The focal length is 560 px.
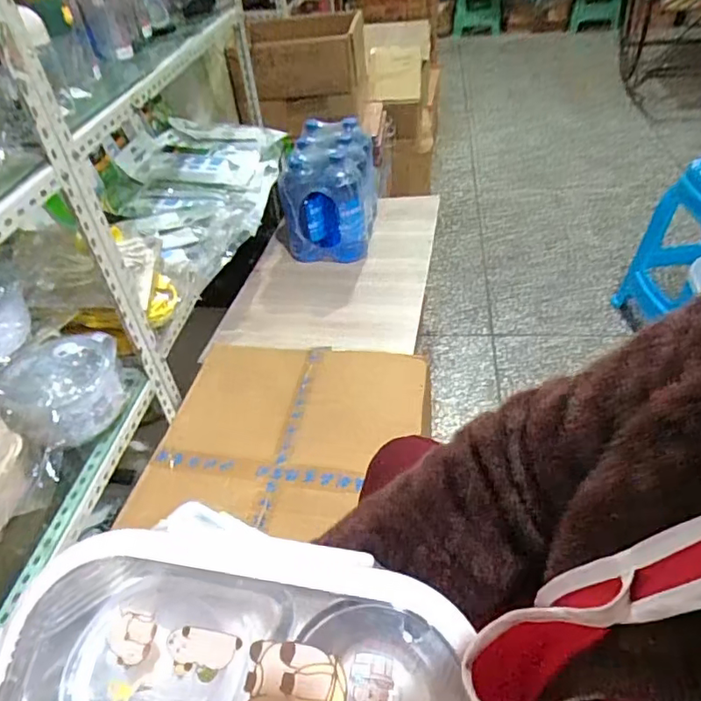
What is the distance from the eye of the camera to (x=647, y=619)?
0.195 meters

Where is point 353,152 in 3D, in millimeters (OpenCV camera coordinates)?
(6, -484, 1388)

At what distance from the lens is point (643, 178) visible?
7.497 ft

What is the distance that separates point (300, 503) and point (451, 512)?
537mm

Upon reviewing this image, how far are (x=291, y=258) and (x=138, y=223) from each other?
0.507m

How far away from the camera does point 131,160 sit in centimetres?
128.0

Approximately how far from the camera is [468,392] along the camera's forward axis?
4.881 feet

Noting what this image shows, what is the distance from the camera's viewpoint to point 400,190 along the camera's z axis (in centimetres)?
198.6

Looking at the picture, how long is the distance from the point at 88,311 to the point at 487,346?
1.085 meters

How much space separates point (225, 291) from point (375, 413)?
0.765 m

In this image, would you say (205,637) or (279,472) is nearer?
(205,637)

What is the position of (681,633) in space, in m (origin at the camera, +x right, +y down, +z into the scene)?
(0.111, 0.095, 0.186)

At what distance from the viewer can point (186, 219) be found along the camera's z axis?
1.094 m

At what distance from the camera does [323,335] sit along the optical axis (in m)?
1.254

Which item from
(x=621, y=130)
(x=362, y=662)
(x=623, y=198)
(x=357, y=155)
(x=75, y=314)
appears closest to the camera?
(x=362, y=662)

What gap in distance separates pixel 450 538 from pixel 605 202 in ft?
7.126

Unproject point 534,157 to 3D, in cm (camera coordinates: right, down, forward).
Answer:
(77.1, -80.7, 239.7)

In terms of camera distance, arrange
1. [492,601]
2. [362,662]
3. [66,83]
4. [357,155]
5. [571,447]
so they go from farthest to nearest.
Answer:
[357,155]
[66,83]
[492,601]
[571,447]
[362,662]

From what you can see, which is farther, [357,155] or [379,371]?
[357,155]

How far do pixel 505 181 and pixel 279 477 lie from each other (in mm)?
1829

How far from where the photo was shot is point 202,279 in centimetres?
111.6

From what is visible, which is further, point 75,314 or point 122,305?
point 75,314

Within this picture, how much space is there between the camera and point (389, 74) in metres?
1.960
